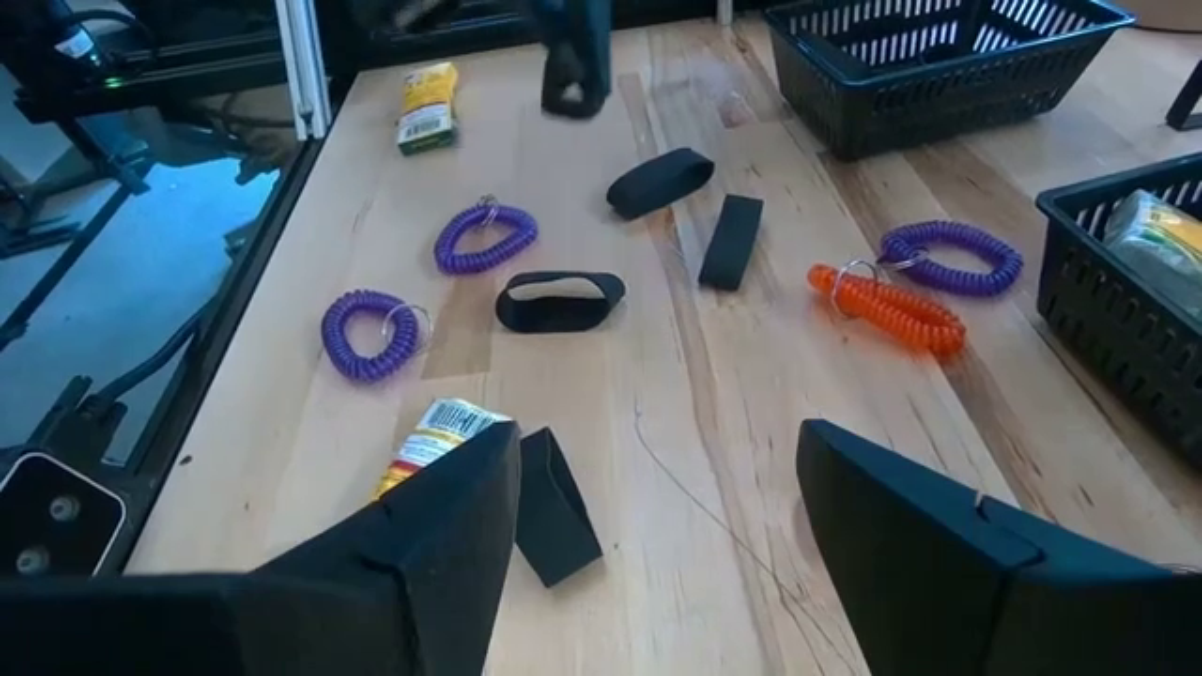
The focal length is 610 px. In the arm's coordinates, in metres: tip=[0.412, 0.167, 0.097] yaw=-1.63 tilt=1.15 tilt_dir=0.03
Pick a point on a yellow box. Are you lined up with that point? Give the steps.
Yellow box: pixel (436, 436)
Going straight down, the gripper lands at: (710, 640)
Error right in the image ~ -0.091 m
Error up in the image ~ 0.068 m
Image right, in the arm's axes = (cos(yaw), sin(yaw)) = (cos(-1.63), sin(-1.63)) = (-0.059, -0.998)
Image up, in the arm's axes = (-sin(yaw), cos(yaw)) = (0.998, -0.059)
Move = error right * image right + error up * image up = -0.091 * (-0.059, -0.998) + 0.068 * (0.998, -0.059) = (0.073, 0.087) m
New position = tip + move = (0.412, 0.167) + (0.073, 0.087) = (0.485, 0.254) m
Distance to move = sqrt(0.073**2 + 0.087**2) = 0.114 m
Lined up (within 0.02 m)? 0.114 >= 0.02, so no
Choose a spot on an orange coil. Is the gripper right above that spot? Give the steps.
Orange coil: pixel (887, 310)
Going straight down, the gripper lands at: (710, 640)
Error right in the image ~ 0.085 m
Error up in the image ~ 0.118 m
Image right, in the arm's axes = (cos(yaw), sin(yaw)) = (cos(-1.63), sin(-1.63)) = (-0.059, -0.998)
Image up, in the arm's axes = (-sin(yaw), cos(yaw)) = (0.998, -0.059)
Move = error right * image right + error up * image up = 0.085 * (-0.059, -0.998) + 0.118 * (0.998, -0.059) = (0.113, -0.092) m
New position = tip + move = (0.412, 0.167) + (0.113, -0.092) = (0.525, 0.075) m
Distance to move = sqrt(0.113**2 + (-0.092)**2) = 0.146 m
Lined up (within 0.02 m)? 0.146 >= 0.02, so no
